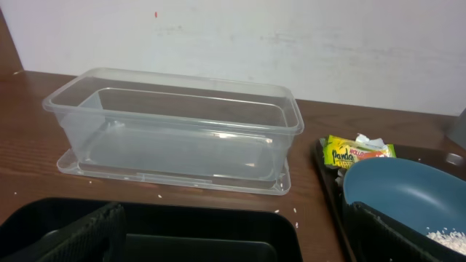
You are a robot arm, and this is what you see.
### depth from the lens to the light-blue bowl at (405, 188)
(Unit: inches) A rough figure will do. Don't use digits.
Thirteen inches.

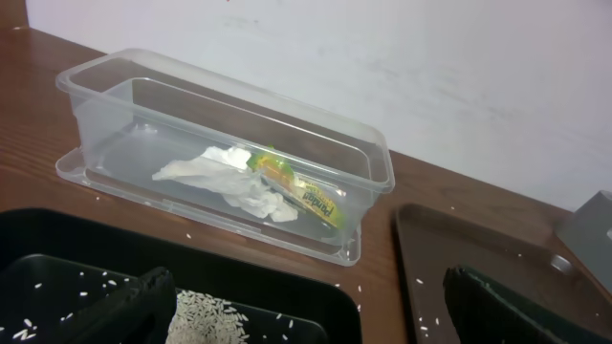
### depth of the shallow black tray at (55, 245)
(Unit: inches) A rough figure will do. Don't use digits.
Nine inches.

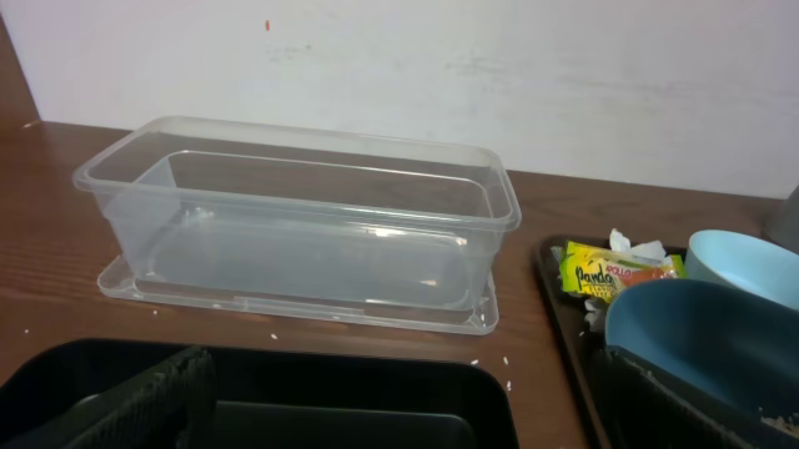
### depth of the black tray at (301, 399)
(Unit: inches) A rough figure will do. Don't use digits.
Ten inches.

